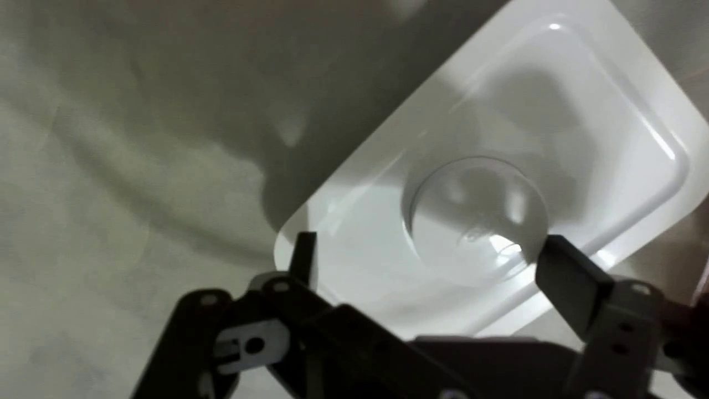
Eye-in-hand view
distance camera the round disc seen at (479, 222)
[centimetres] 17.4 centimetres or so.
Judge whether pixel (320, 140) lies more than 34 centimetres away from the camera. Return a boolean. False
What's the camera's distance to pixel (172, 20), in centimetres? 17.5 centimetres, roughly.
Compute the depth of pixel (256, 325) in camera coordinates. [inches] Roughly 4.4 inches from the viewpoint.
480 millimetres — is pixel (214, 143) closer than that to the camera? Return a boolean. True
